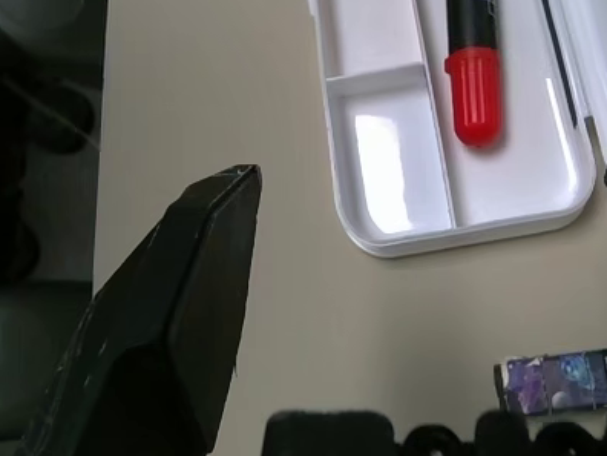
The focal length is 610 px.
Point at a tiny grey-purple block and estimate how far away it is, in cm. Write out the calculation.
Location: (569, 380)
Opposite edges: (567, 354), (573, 412)
Apparent span = sqrt((573 - 567)^2 + (412 - 354)^2) = 58 px
True span ≈ 1.6 cm
Depth = focal length * true span / apparent span = 610 * 1.6 / 58 = 16.8 cm
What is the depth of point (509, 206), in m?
0.195
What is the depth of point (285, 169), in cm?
21.7
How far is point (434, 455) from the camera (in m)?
0.061
